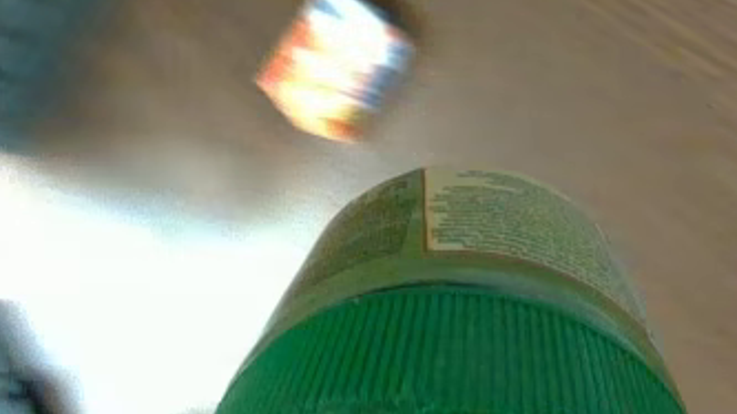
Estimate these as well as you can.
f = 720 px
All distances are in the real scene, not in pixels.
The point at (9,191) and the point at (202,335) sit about 284 mm from each other.
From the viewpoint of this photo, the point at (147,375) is 526 mm away.
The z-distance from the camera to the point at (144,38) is 576 mm.
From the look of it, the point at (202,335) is 497 mm from the camera.
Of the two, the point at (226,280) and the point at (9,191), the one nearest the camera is the point at (226,280).
